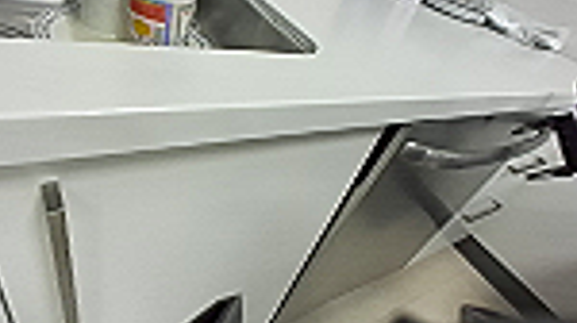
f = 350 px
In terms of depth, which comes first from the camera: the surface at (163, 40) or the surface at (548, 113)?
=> The surface at (163, 40) is closest.
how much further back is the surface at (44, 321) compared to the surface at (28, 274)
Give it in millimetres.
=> Looks like 56 millimetres.
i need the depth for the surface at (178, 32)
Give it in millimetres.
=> About 531 millimetres.
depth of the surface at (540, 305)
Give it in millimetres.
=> 1358 millimetres or so.
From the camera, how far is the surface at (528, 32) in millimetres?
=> That's 1066 millimetres.
